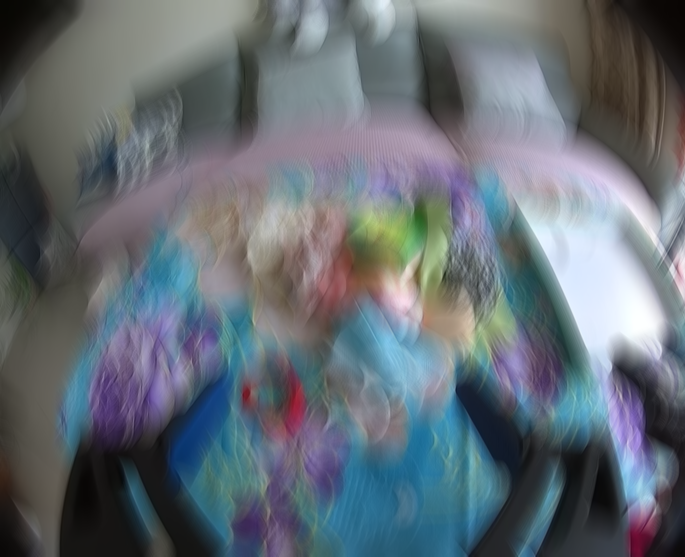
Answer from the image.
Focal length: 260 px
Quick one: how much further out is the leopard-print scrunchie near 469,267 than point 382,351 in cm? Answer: 4.7
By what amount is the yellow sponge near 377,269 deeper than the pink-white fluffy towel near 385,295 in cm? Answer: 3.2
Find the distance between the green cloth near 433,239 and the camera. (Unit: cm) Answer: 20.8
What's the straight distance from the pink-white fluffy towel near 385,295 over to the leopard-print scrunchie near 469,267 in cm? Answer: 9.7
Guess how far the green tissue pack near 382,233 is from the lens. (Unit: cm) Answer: 21.2
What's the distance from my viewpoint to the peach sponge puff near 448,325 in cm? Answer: 20.6
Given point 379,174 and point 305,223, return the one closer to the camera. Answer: point 305,223
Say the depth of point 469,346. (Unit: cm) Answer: 21.2
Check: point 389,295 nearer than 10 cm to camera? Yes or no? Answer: No
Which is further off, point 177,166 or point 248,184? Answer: point 177,166
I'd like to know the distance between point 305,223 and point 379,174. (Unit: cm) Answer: 22.0
